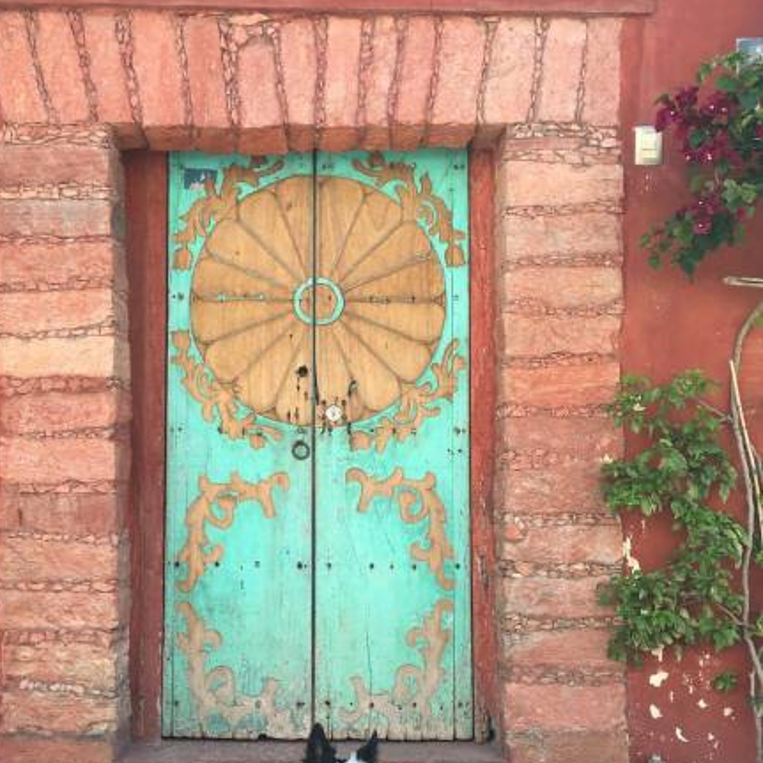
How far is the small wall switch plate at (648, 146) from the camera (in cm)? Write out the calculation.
Opposite edges: (648, 125), (648, 167)
Real size ≈ 17.1 cm
Size in pixels = 167 - 125 = 42 px
Focal length ≈ 1150 px
Depth = focal length · real size / size in pixels = 1150 · 17.1 / 42 = 468.2 cm
